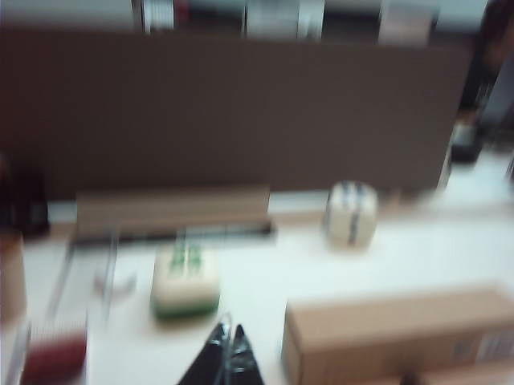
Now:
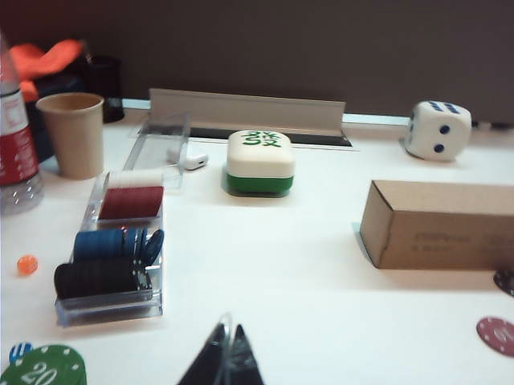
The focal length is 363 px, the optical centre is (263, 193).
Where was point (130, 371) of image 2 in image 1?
out of view
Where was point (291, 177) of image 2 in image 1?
[216, 299]
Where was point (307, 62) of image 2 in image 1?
[228, 161]
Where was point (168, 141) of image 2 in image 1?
[95, 262]
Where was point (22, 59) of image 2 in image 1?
out of view
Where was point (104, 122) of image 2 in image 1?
[26, 242]
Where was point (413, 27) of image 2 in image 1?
[318, 126]
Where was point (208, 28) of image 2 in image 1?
[130, 141]
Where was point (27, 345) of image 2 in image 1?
out of view
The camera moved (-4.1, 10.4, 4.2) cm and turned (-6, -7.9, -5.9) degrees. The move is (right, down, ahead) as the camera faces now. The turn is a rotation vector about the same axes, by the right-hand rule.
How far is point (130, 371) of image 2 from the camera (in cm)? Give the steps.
In image 1: out of view, so can't triangulate
Estimated depth: about 24.8 cm
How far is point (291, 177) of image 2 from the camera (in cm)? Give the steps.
In image 1: (216, 299)
Lens distortion: small
Corrected for the turn = (216, 299) rotated by (6, 7.9, 5.9) degrees = (258, 255)
Shift in y = 255 - 177 = 78 px
Pixels from centre = 255 - 193 = 62 px
Depth = (focal length * move down - pixels from centre * move ahead) / shift = (363 * 10.4 - 62 * 4.2) / 78 = (3775.2 - 260.4) / 78 = 3514.8 / 78 = 45.1 cm
